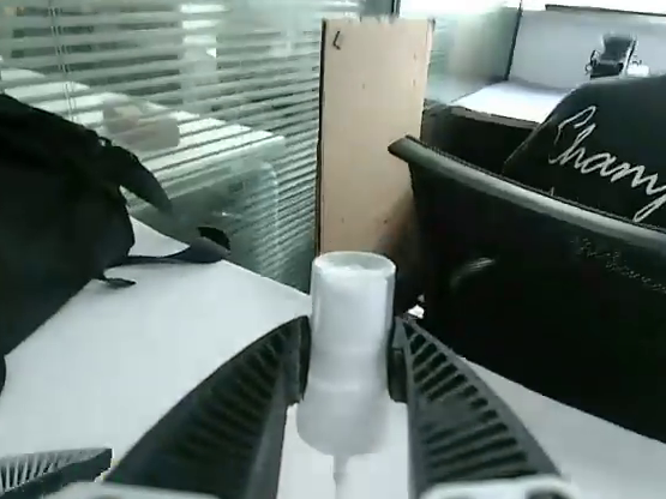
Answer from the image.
[request] What's the range from the camera to the spot at (x=562, y=32) in centimeters? Tell me briefly.
[reply] It's about 192.2 cm away.
[request] Let me know the depth of the spot at (x=185, y=305). (in centimeters) Tell me briefly.
[reply] Close to 62.9 cm.
[request] Distance, the spot at (x=185, y=305) to the spot at (x=630, y=342) in centimeters? Tell me briefly.
[reply] approx 46.6 cm
